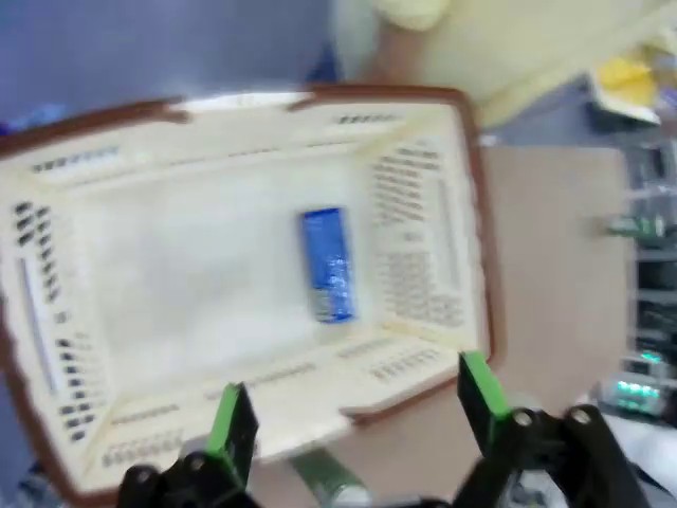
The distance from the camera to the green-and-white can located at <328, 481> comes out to 37.4 centimetres.
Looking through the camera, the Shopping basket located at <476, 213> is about 31.5 centimetres away.
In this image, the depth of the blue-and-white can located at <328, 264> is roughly 44.6 centimetres.
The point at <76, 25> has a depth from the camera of 99.9 centimetres.
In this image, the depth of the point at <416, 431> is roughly 54.4 centimetres.
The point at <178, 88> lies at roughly 117.5 centimetres from the camera.
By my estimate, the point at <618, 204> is 79.0 centimetres from the camera.
